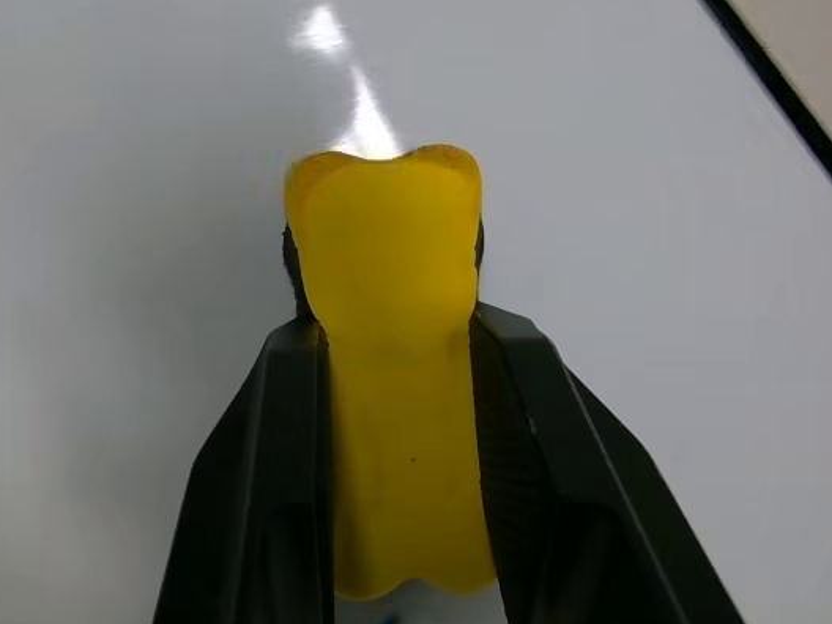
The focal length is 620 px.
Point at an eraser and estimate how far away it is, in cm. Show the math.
Location: (399, 372)
Edge pixels: (380, 160), (407, 580)
Span in pixels = √((407 − 380)² + (580 − 160)²) = 421 px
True span ≈ 6.0 cm
Distance from the camera = focal length × true span / span in pixels = 620 × 6.0 / 421 = 8.8 cm
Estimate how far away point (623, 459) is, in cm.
6.5
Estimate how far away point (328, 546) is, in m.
0.07
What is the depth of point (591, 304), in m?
0.13
